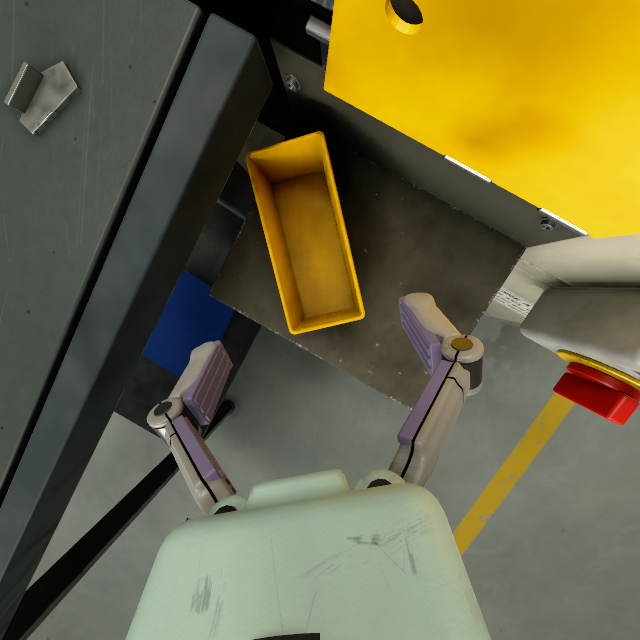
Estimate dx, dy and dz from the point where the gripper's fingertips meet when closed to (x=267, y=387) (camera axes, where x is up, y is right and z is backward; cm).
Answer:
(-24.0, -18.8, -93.8)

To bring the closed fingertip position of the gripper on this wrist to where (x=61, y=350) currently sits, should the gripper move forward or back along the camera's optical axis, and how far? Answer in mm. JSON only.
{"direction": "forward", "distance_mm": 18}

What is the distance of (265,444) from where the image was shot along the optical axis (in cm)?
109.4

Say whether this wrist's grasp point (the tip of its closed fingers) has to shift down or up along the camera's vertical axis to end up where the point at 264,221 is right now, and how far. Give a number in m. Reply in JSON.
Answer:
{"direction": "up", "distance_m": 0.074}

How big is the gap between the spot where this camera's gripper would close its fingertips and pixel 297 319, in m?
0.10

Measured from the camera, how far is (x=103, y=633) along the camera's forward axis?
1263 mm

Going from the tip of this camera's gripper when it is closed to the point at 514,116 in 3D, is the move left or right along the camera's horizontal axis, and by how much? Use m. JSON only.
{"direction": "right", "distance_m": 0.076}

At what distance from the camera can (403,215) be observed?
0.24 meters

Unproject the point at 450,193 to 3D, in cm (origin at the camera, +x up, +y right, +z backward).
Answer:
(9.4, 9.7, -21.6)

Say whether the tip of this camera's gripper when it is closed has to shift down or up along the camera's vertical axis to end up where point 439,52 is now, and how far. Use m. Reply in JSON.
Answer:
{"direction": "up", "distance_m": 0.098}

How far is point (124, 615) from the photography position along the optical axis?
1242 mm

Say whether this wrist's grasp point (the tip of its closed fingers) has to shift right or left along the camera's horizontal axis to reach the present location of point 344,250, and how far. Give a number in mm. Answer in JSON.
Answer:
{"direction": "right", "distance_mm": 22}

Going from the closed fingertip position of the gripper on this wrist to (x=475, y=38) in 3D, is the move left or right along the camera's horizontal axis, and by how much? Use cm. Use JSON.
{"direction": "right", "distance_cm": 5.0}

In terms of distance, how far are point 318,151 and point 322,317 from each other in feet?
0.40

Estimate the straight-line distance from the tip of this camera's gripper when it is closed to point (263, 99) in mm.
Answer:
123

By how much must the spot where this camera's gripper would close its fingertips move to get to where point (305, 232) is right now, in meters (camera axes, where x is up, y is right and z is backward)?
(0.081, -0.008, -0.114)

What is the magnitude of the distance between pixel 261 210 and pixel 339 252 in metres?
0.07

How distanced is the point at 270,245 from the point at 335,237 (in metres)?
0.07

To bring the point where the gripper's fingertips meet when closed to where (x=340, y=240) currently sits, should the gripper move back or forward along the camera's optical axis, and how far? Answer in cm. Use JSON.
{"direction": "forward", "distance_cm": 10.8}

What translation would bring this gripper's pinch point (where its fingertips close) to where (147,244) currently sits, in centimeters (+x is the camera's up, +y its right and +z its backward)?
(4.3, -7.5, -0.4)
